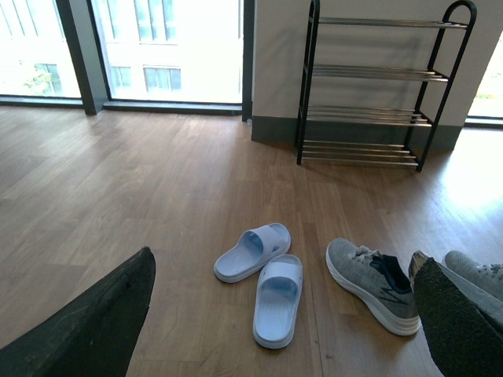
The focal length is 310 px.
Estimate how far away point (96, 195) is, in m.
1.040
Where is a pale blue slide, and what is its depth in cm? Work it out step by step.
Location: (280, 280)
Edges: (256, 298), (298, 304)
Size in the image = √((298 - 256)² + (304 - 298)²) = 42 px
Physical size ≈ 8.8 cm
Depth = focal length × physical size / size in the image = 310 × 8.8 / 42 = 65.0 cm
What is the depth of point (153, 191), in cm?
106.1
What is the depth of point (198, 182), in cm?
110.7
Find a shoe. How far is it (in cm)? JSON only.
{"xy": [486, 276], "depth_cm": 67.5}
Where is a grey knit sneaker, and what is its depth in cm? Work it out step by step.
Location: (372, 275)
Edges: (361, 299), (397, 262)
Size in the image = √((397 - 361)² + (299 - 262)²) = 52 px
Physical size ≈ 11.3 cm
Depth = focal length × physical size / size in the image = 310 × 11.3 / 52 = 67.4 cm
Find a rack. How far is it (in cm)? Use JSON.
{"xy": [409, 118], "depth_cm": 132.3}
